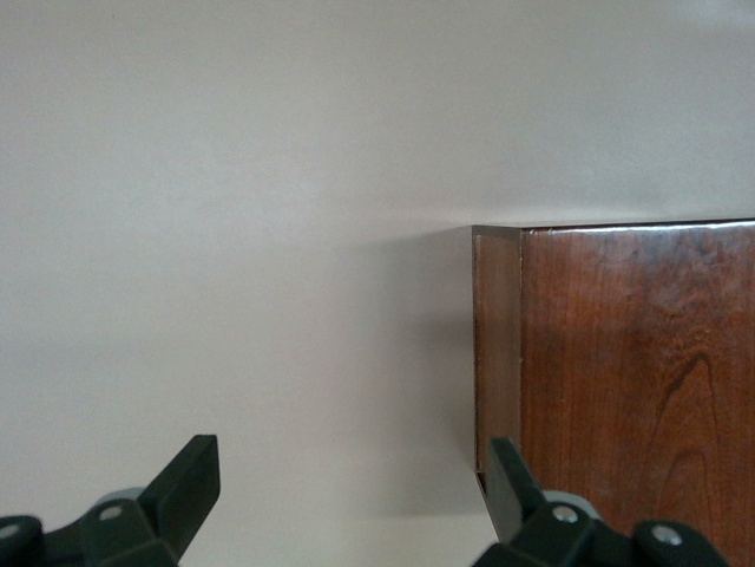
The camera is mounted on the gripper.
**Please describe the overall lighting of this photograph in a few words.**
Dim and soft, with gentle shadows

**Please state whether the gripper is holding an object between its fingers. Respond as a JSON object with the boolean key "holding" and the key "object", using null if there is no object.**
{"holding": false, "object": null}

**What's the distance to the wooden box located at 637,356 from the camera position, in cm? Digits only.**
39.3

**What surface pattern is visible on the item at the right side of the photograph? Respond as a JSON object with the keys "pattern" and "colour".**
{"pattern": "wood grain", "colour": "reddish brown"}

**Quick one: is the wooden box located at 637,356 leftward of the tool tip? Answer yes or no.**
No.

